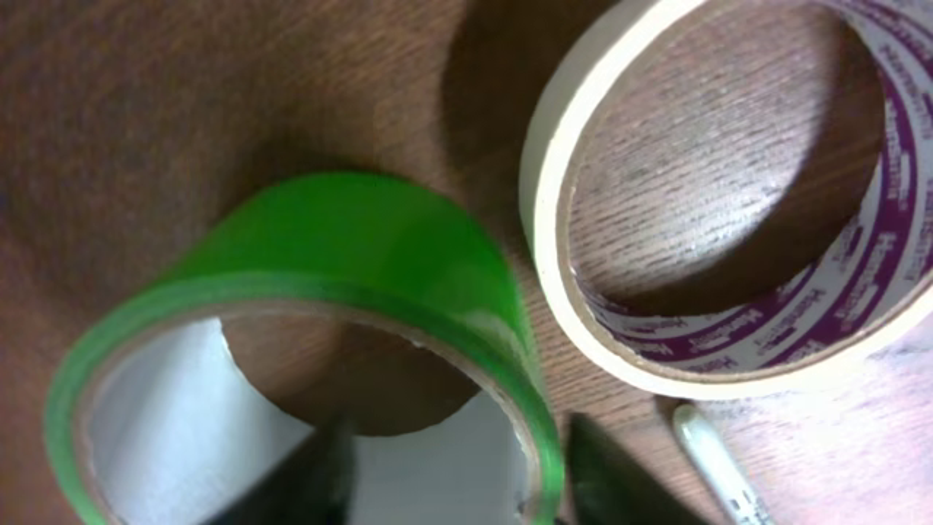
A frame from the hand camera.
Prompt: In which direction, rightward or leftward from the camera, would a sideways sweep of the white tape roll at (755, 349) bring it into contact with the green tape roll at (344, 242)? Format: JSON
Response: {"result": "leftward"}

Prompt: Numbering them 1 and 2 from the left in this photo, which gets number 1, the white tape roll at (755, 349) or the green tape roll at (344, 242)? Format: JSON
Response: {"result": "the green tape roll"}

